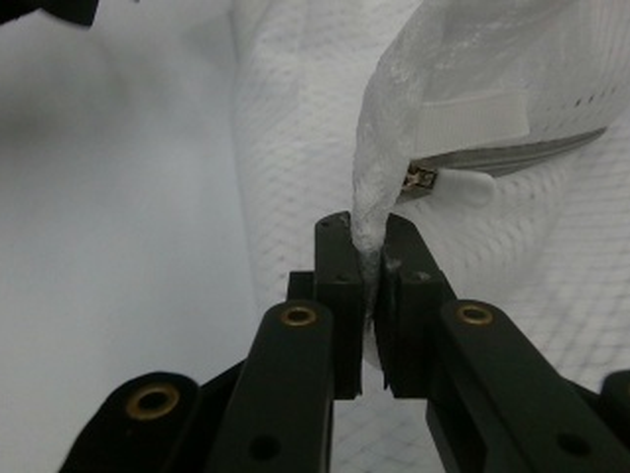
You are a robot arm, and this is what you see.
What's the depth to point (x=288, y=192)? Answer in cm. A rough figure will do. Approximately 19cm.
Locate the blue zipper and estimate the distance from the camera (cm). I can't see the blue zipper here.
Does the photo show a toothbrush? No
